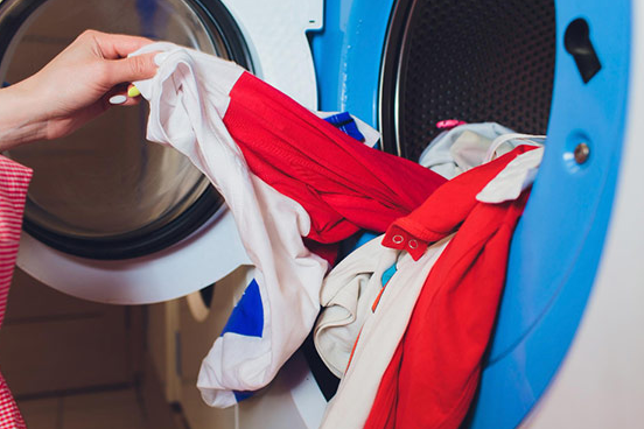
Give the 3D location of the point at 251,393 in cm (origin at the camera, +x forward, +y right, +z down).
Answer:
(75, -9, 22)

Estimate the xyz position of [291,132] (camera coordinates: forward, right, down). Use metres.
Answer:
(0.62, -0.03, -0.08)

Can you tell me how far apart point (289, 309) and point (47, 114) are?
32 cm

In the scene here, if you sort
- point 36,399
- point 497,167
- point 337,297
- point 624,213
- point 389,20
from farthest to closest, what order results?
1. point 36,399
2. point 389,20
3. point 337,297
4. point 497,167
5. point 624,213

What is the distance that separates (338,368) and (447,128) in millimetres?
383

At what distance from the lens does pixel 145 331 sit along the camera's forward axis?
191 cm

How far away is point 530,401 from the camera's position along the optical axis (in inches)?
16.2

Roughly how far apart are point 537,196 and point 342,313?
0.27 metres

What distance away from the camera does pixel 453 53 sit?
2.79 feet

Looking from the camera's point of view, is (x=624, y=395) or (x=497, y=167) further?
(x=497, y=167)

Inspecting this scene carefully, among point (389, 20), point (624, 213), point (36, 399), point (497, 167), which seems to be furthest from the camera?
point (36, 399)

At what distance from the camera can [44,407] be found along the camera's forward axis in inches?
72.6

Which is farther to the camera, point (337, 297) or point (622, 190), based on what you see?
point (337, 297)

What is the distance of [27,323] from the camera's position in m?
1.85

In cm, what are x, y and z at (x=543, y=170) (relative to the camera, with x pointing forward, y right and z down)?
(42, 16, -3)

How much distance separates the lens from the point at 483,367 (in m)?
0.48

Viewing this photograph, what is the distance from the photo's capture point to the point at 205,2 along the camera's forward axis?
73 centimetres

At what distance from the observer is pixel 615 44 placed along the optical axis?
345 mm

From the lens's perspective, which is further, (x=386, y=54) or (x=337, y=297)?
(x=386, y=54)

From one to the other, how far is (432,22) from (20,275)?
1.50 meters

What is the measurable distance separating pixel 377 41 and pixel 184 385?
0.95 metres

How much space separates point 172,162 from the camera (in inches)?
31.8

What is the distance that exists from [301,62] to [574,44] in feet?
1.44
